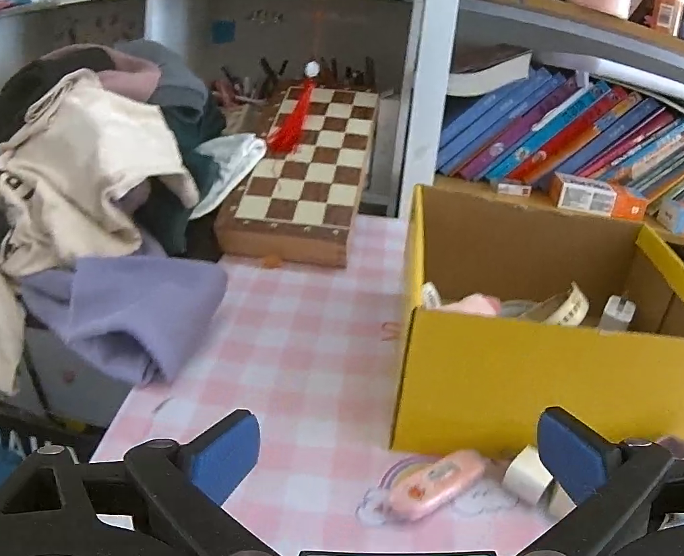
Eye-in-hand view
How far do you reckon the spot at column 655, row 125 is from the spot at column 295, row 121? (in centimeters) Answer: 53.6
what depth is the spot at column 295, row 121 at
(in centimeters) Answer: 61.0
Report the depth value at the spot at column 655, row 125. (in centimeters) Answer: 63.7
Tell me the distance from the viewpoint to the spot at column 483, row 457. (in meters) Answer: 0.321
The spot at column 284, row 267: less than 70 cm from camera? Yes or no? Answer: yes
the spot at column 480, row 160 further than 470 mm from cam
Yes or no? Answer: yes
